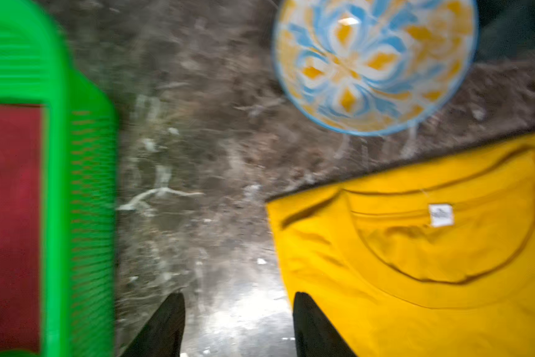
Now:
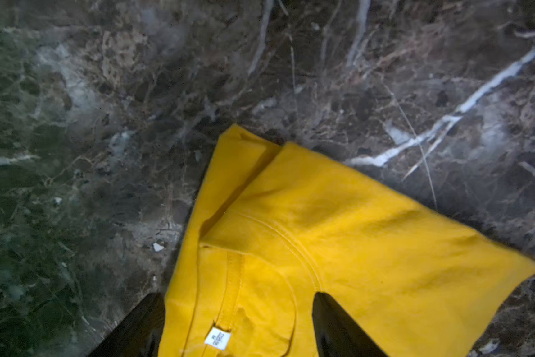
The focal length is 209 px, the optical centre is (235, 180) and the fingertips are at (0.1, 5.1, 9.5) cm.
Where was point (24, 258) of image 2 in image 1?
[177, 254]
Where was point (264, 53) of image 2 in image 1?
[346, 148]
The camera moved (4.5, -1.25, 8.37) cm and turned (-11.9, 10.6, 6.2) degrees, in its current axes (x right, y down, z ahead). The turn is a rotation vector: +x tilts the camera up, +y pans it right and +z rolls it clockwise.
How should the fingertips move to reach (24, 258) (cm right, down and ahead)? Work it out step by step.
In image 1: (177, 254)
Lens distortion: small
With the camera's turn undone = (177, 254) rotated by (11.9, -10.6, -6.2) degrees = (143, 219)
Shift in x = 143 - 24 = 119 px
Pixels from centre = 143 - 235 = -92 px
Depth = (focal length × move right - pixels from centre × move ahead) / shift = (209 × 4.5 - (-92) × 8.37) / 119 = (940.5 - (-770.04)) / 119 = 1710.54 / 119 = 14.4 cm
Right of the camera ≈ -14.5 cm
Down from the camera ≈ 5.0 cm
Offset = (right, down, depth) - fingertips = (-14.5, 5.0, 14.4) - (0.1, 5.1, 9.5) = (-14.6, -0.1, 4.9) cm
If I closed now, would that point be between the fingertips? no
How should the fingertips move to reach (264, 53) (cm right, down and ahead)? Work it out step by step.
In image 1: (346, 148)
Lens distortion: small, but non-square pixels can throw off triangulation
Depth by eye ≈ 11.6 cm
Right of the camera ≈ 1.6 cm
Down from the camera ≈ -6.6 cm
Offset = (right, down, depth) - fingertips = (1.6, -6.6, 11.6) - (0.1, 5.1, 9.5) = (1.5, -11.7, 2.1) cm
If I closed now, would that point be between the fingertips? no
